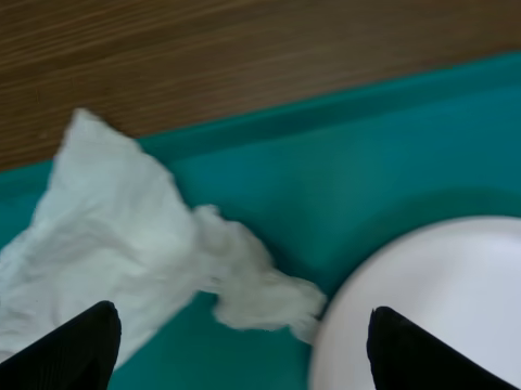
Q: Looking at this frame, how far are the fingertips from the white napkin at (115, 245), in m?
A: About 0.138 m
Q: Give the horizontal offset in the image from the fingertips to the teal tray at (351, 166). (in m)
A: Right by 0.064 m
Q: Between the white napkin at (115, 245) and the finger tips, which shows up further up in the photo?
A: The white napkin at (115, 245)
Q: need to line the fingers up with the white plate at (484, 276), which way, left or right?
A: Right
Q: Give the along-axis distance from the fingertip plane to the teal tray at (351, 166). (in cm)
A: About 13.0 cm
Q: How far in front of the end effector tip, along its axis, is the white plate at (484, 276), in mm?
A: About 86 mm
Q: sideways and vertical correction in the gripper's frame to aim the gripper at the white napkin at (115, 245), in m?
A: Left by 0.077 m / down by 0.047 m
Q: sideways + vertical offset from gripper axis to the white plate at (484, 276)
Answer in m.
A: Right by 0.135 m / down by 0.055 m
